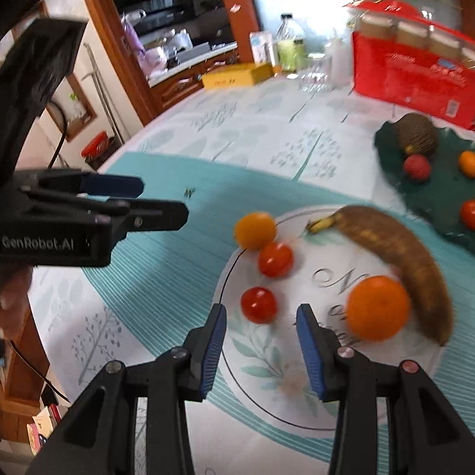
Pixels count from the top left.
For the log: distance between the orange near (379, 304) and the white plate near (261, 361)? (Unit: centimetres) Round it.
9 cm

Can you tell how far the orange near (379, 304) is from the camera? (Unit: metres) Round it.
0.12 m

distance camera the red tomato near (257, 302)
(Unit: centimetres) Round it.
16 cm

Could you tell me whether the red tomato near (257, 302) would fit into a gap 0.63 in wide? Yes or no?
no

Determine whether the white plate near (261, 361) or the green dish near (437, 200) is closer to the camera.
the white plate

